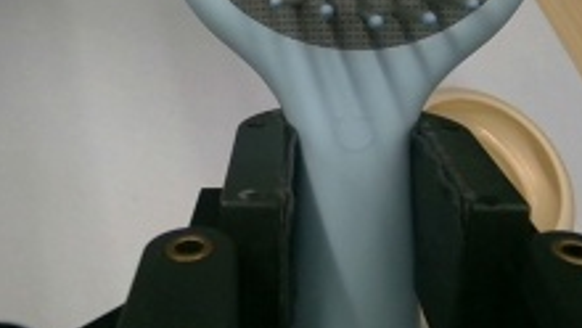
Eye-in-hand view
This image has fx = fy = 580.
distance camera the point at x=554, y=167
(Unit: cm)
The camera is 26.6cm from the point at x=554, y=167.
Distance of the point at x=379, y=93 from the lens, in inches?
I'd say 3.6in.
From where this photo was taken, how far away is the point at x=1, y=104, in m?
I'd say 0.335m.
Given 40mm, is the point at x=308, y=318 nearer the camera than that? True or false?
false
